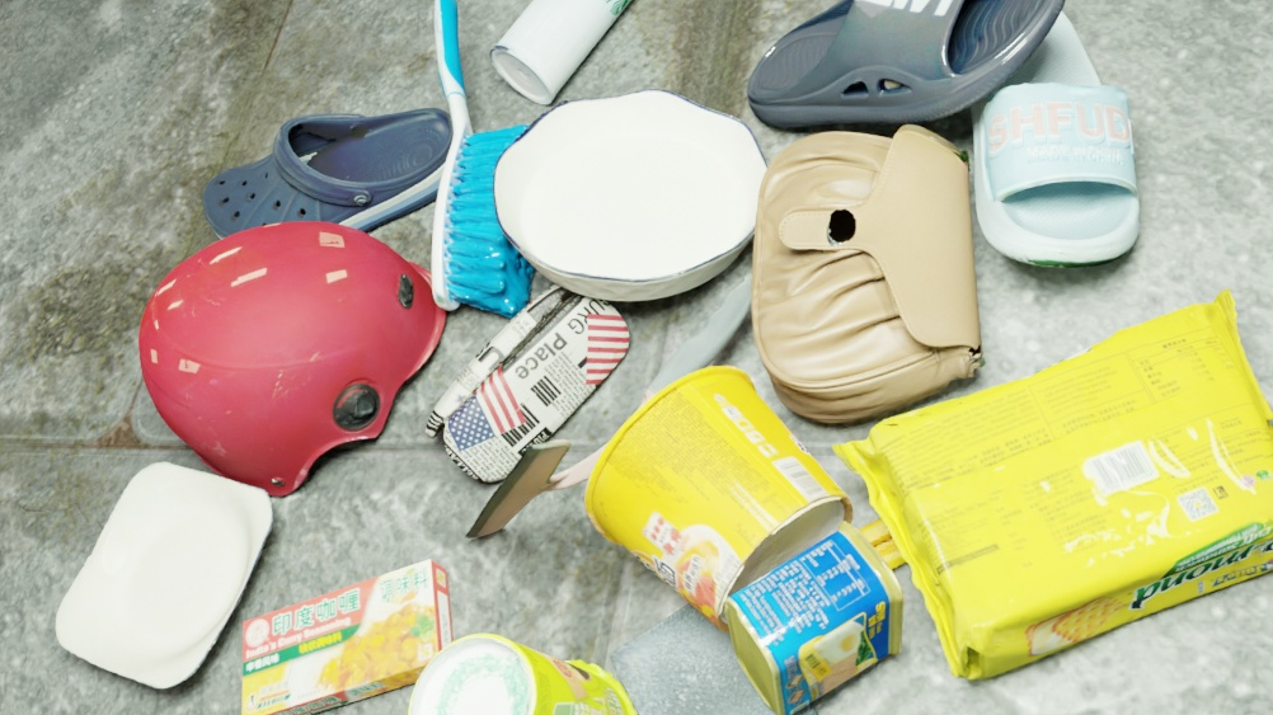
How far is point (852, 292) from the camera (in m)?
0.720
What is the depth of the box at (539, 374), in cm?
86.3
